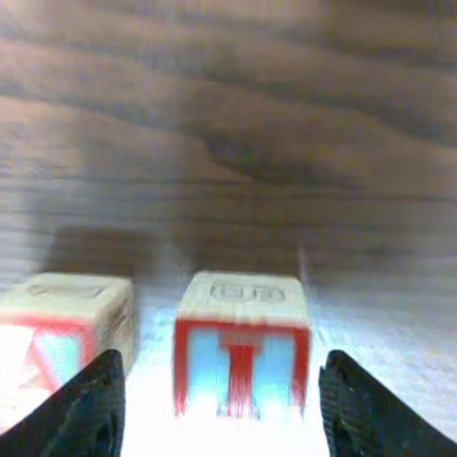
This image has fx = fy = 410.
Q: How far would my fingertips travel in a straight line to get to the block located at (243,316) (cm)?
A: 1.8 centimeters
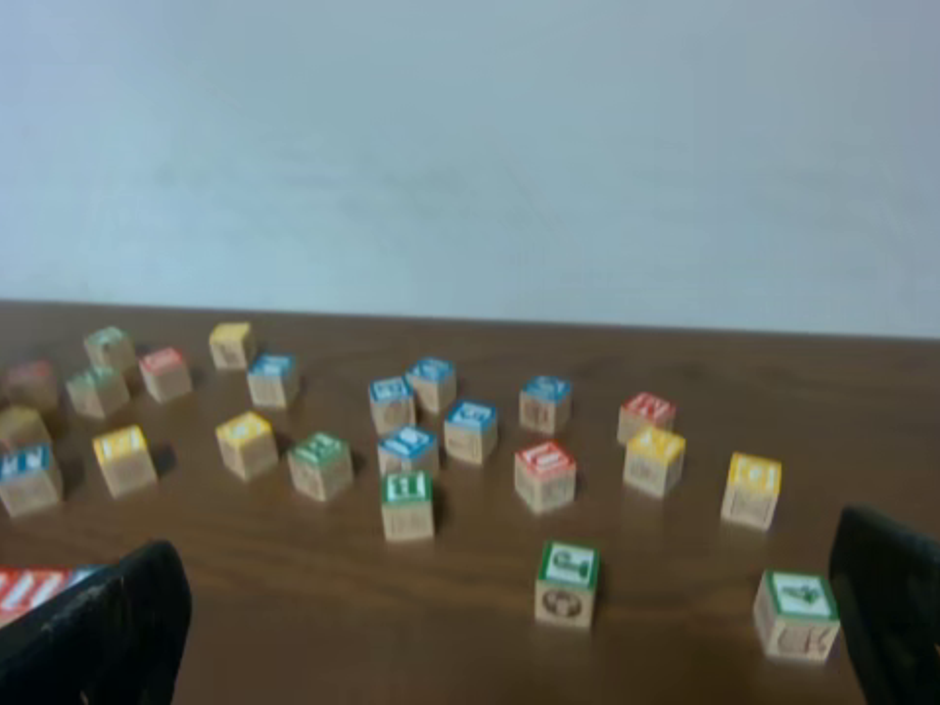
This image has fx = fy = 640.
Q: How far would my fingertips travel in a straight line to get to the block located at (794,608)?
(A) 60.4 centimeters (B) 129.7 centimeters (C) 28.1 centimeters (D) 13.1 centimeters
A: C
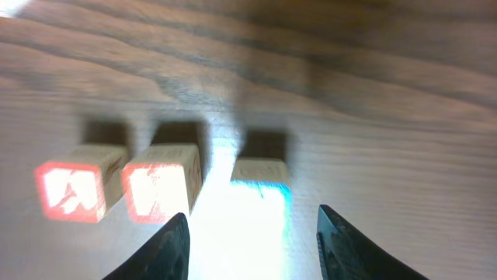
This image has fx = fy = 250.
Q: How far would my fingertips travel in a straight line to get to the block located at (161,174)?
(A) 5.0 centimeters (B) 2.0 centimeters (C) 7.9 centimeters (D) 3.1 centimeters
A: A
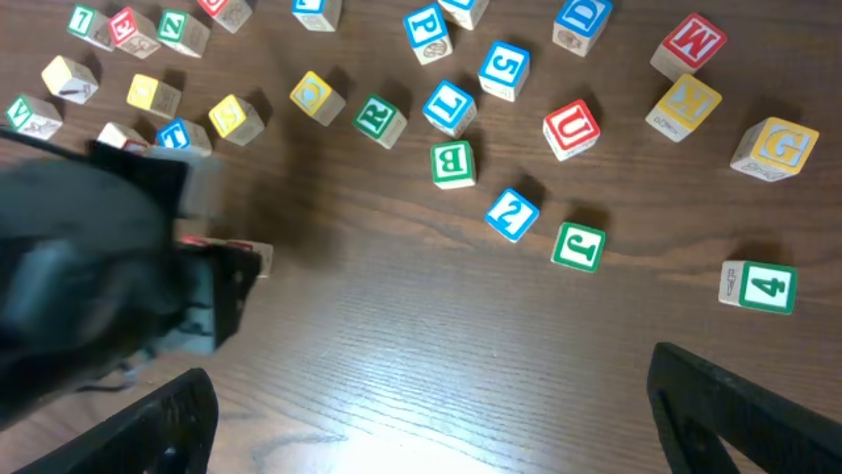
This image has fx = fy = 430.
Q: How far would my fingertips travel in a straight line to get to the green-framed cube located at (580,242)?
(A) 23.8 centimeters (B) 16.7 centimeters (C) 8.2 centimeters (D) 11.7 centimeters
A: A
